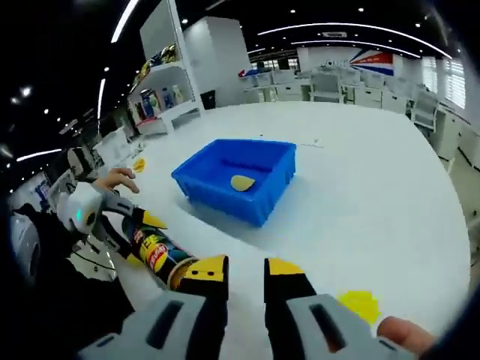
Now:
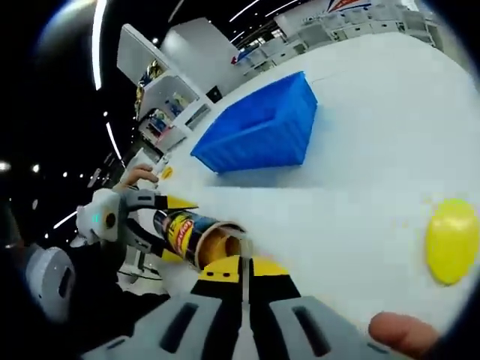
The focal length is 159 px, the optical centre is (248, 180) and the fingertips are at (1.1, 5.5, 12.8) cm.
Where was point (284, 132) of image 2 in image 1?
[257, 206]
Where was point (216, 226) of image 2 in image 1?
[188, 260]
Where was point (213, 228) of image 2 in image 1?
[185, 261]
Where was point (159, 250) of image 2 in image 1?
[125, 252]
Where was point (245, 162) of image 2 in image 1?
[216, 205]
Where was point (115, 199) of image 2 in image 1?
[99, 200]
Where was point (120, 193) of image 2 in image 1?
[102, 193]
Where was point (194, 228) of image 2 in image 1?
[169, 255]
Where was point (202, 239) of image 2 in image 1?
[176, 268]
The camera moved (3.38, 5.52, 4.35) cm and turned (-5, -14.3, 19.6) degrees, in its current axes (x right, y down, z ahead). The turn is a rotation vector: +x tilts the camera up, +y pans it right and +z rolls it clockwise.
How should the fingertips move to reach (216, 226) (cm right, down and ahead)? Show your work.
Match in image 1: (188, 260)
Lens distortion: too large to triangulate
Depth ≈ 14.3 cm
Right of the camera ≈ -3.0 cm
Down from the camera ≈ 4.4 cm
From the fingertips = (right, down, depth) − fingertips = (-3.0, 4.4, 14.3) − (1.1, 5.5, 12.8) = (-4.1, -1.1, 1.5) cm
Would closing now pinch that exact spot? no
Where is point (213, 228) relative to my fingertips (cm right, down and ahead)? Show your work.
Match in image 1: (185, 261)
Lens distortion: too large to triangulate
Depth ≈ 14.0 cm
Right of the camera ≈ -3.2 cm
Down from the camera ≈ 4.5 cm
From the fingertips = (right, down, depth) − fingertips = (-3.2, 4.5, 14.0) − (1.1, 5.5, 12.8) = (-4.3, -1.0, 1.2) cm
Would closing now pinch that exact spot? maybe
